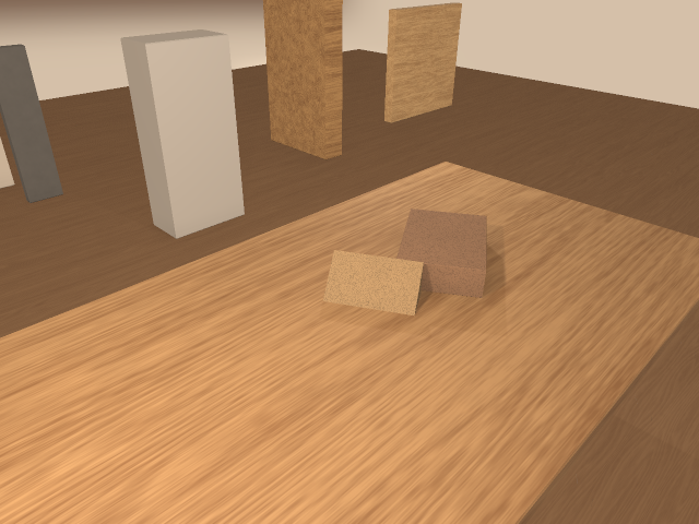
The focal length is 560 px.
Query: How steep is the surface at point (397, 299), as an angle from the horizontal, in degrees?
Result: 43
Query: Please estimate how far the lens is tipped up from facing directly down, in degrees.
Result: 60
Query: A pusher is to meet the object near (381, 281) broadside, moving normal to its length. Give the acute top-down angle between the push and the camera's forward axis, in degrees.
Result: 15
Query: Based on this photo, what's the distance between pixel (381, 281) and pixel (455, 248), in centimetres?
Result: 16.0
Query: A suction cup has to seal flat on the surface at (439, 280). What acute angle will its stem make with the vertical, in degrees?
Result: 90
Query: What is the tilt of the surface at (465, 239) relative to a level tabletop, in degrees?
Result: 0
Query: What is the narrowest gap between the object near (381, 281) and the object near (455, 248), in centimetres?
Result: 0.8
